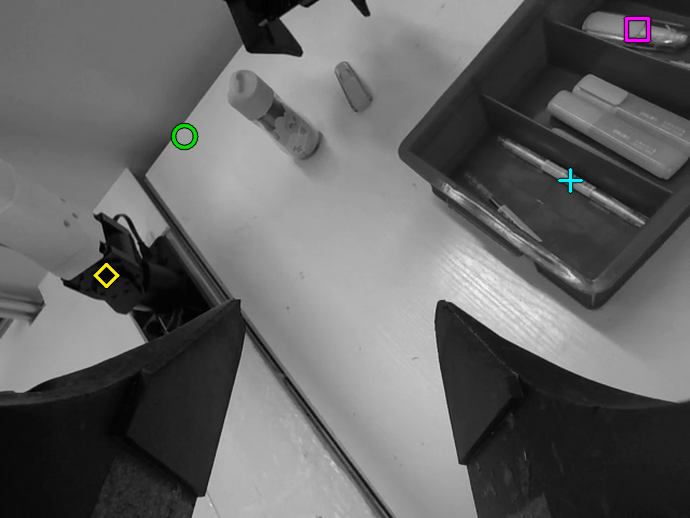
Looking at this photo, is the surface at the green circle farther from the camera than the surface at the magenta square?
yes
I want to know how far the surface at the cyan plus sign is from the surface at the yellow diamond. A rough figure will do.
about 18 in
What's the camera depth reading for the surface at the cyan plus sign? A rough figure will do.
about 14 in
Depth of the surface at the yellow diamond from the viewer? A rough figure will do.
about 18 in
